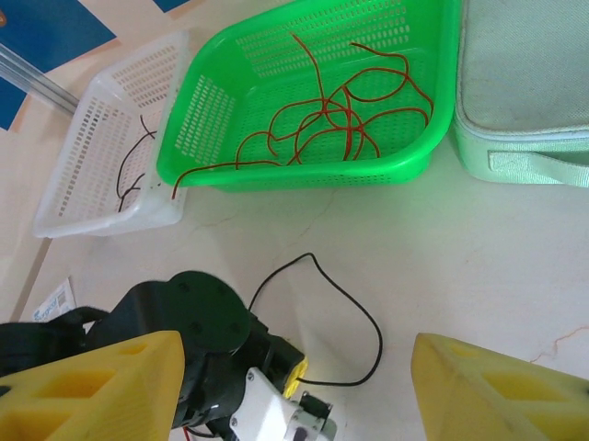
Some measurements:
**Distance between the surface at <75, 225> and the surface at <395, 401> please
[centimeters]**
About 46.4 cm

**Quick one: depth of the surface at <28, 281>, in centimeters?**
About 74.3 cm

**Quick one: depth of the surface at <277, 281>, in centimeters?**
About 43.3 cm

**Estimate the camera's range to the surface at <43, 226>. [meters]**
About 0.568 m

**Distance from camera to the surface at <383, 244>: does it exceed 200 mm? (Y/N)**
Y

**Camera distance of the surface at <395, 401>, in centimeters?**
About 32.3 cm

